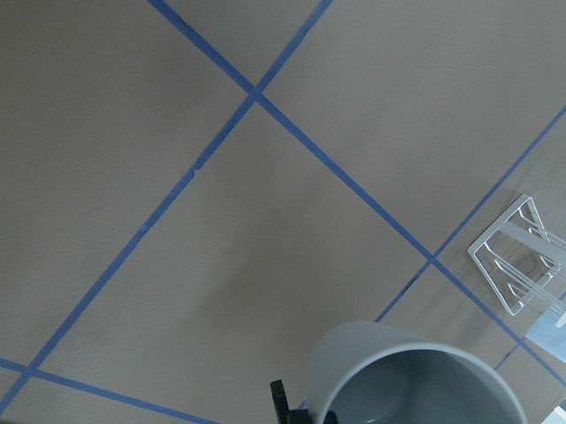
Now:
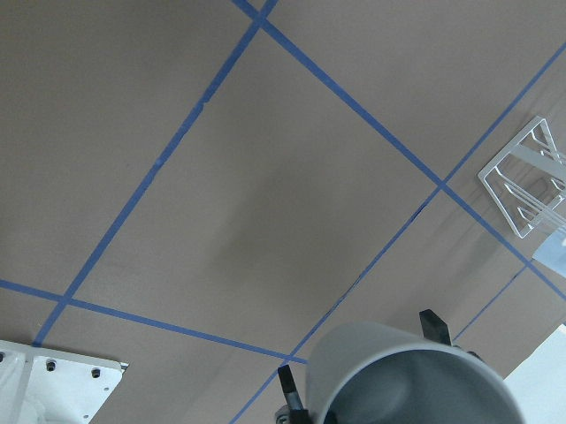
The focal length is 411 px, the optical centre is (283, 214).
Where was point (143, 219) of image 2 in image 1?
[123, 286]
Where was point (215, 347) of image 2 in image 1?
out of view
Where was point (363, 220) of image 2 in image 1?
[352, 292]
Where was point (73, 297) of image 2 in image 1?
[39, 368]
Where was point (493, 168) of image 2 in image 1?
[483, 244]
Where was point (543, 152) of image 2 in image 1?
[531, 229]
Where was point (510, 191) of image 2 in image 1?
[500, 267]
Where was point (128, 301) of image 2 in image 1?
[99, 374]
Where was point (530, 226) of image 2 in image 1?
[521, 303]
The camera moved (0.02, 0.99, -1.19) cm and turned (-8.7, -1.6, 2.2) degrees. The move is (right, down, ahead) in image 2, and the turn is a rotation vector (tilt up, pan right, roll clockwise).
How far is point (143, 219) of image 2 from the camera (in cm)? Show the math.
Match in image 1: (123, 286)
Lens distortion: small
Without the rotation = (123, 286) rotated by (8.7, 1.6, -2.2) degrees = (140, 228)
Shift in y = 228 - 219 = 9 px, too small to triangulate
Estimated depth ≈ 48.1 cm
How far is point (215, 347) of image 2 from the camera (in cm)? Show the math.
Match in image 1: out of view, so can't triangulate
Estimated depth ≈ 64.1 cm
